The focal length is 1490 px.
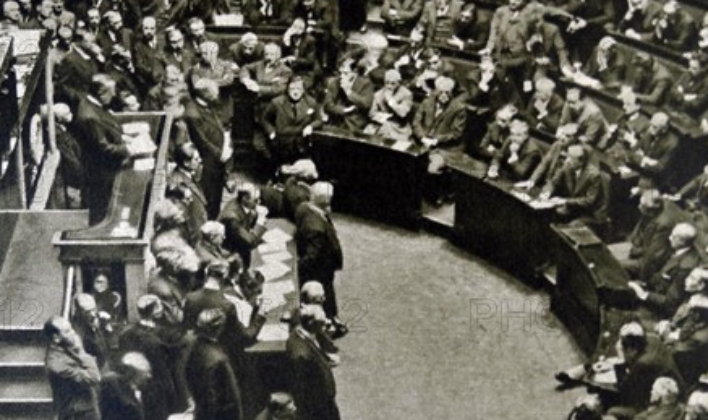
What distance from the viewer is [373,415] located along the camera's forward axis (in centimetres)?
1422

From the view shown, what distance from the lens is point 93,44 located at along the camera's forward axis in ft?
55.8

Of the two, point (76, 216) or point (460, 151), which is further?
point (460, 151)

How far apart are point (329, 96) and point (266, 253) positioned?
342 centimetres

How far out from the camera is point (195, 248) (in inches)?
539

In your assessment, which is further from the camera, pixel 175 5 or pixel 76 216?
pixel 175 5

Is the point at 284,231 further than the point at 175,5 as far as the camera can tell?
No

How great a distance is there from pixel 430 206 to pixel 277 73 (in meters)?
2.44

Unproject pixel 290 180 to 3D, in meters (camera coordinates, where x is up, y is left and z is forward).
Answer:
(0.30, 0.65, 15.30)

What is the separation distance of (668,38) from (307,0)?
458 centimetres

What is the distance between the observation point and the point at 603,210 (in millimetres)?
16028

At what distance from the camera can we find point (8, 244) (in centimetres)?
1390

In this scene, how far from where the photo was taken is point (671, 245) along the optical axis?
48.4 feet

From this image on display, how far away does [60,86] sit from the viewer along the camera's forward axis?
16420 millimetres

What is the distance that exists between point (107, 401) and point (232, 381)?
44.3 inches

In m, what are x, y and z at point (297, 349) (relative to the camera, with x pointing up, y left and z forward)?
(-1.18, 0.48, 12.65)

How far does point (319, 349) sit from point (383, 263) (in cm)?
424

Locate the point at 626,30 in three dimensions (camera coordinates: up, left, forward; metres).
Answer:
(2.21, -3.34, 18.44)

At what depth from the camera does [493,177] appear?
55.1ft

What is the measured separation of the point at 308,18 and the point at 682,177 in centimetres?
550

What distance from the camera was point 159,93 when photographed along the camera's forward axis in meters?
16.8
